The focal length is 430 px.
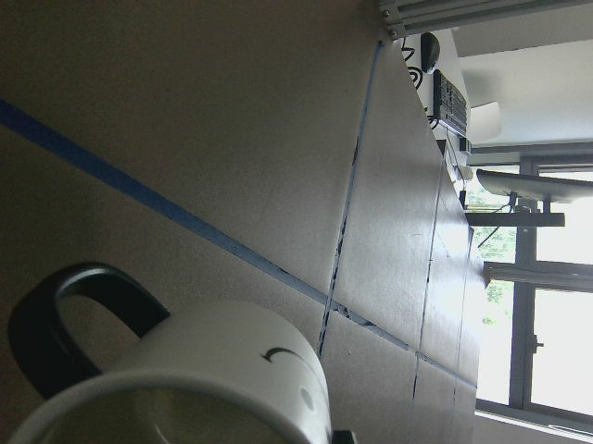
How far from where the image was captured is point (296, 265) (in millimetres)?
390

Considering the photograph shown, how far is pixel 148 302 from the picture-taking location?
17.4 centimetres

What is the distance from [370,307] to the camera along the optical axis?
0.549m

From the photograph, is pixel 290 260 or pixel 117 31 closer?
pixel 117 31

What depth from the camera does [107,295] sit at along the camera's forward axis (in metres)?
0.165

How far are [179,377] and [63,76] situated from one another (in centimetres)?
16.5

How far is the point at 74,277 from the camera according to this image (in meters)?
0.145

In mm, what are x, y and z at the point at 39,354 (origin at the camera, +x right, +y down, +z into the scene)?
(-68, 35, 114)

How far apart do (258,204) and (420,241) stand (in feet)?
1.630

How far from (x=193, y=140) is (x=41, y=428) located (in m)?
0.199

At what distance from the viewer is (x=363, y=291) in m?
0.530

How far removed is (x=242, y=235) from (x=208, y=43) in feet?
0.439

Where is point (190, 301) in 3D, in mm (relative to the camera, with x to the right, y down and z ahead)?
(-68, 49, 274)

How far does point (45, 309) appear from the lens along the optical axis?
12.2 centimetres

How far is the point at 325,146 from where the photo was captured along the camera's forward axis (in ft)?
1.417

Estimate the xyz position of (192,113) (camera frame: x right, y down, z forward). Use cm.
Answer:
(-6.6, -7.0, 27.1)

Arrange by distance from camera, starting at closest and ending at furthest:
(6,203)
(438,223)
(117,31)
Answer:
(6,203)
(117,31)
(438,223)

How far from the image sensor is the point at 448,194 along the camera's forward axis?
2.997ft

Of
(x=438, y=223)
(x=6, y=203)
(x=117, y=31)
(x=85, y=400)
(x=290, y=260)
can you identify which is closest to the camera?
(x=85, y=400)

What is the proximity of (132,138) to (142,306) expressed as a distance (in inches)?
4.17

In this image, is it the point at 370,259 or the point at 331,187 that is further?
the point at 370,259

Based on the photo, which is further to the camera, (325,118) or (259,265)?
(325,118)

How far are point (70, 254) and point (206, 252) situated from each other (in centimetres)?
9.3
